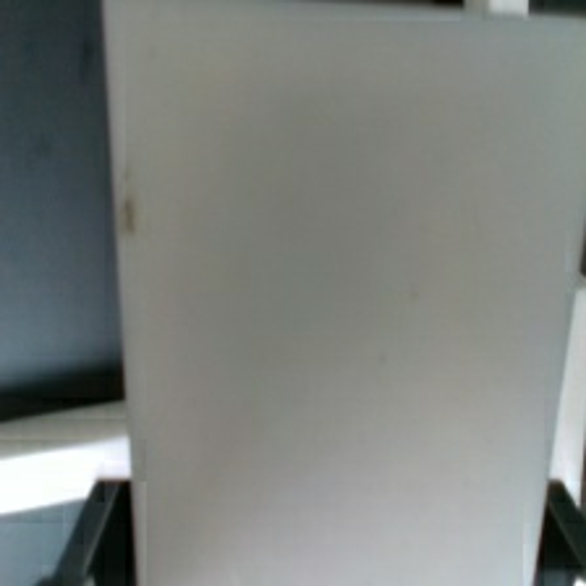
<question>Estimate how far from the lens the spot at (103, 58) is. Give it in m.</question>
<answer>0.231 m</answer>
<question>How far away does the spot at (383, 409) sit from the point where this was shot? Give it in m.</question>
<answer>0.075 m</answer>
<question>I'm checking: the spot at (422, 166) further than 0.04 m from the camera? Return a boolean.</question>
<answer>True</answer>
